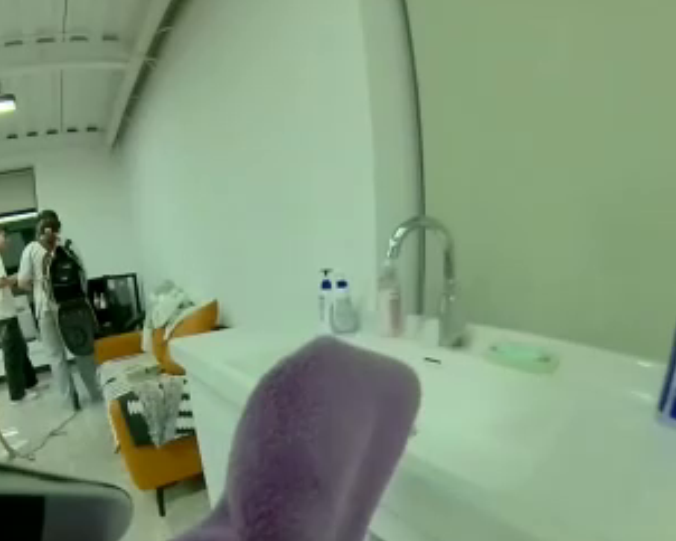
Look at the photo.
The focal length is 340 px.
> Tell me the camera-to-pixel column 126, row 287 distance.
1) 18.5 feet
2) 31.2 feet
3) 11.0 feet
3) 11.0 feet
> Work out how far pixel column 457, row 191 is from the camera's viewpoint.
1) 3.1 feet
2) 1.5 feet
1) 3.1 feet
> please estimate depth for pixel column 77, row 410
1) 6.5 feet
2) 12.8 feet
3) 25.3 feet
1) 6.5 feet
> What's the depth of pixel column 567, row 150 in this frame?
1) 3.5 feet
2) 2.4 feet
2) 2.4 feet
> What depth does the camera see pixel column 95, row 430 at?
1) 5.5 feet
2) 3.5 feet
1) 5.5 feet
